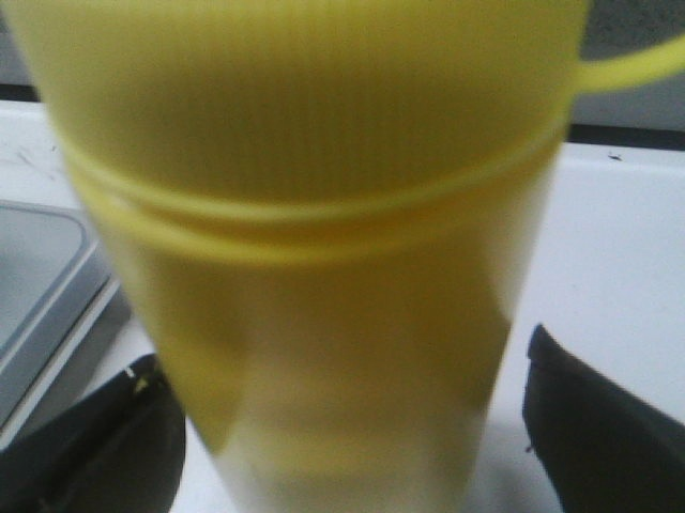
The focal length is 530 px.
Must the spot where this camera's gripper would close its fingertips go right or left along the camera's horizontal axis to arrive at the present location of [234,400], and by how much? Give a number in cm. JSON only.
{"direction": "left", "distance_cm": 2.2}

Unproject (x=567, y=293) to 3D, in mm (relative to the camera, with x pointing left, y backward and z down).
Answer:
(-97, -226, 21)

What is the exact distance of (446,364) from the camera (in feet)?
0.360

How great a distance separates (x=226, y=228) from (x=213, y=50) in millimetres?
34

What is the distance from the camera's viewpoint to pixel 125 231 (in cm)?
13.6

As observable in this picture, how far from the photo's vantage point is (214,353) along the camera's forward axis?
97 mm

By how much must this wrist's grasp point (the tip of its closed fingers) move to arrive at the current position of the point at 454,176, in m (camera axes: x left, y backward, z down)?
(-0.026, -0.017, -0.049)

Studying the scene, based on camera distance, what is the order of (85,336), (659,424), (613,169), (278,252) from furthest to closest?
1. (613,169)
2. (85,336)
3. (278,252)
4. (659,424)

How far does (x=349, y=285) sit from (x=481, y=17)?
7.5cm

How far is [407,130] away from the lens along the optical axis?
11.6 cm

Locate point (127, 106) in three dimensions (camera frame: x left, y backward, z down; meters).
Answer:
(0.047, -0.119, -0.031)

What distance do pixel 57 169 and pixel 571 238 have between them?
280 millimetres

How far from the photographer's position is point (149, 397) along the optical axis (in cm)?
9.9

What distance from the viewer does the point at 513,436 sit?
18.2cm

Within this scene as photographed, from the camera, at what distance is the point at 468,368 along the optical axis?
117 millimetres

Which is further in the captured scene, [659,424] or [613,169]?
[613,169]

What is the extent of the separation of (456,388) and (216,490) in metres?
0.101

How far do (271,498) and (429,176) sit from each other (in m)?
0.080

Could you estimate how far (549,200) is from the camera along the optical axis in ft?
0.883

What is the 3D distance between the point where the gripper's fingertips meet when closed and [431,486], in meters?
0.033

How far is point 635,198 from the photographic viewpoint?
0.268m

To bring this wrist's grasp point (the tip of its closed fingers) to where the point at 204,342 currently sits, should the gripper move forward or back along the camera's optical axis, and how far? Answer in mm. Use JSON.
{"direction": "back", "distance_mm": 18}

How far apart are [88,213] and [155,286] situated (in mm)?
120

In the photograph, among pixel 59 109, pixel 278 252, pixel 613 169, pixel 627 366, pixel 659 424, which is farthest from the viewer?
pixel 613 169

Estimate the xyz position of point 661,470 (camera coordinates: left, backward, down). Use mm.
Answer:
(-42, -69, 30)

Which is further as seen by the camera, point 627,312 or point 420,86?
point 627,312

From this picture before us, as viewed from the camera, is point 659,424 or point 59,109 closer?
point 659,424
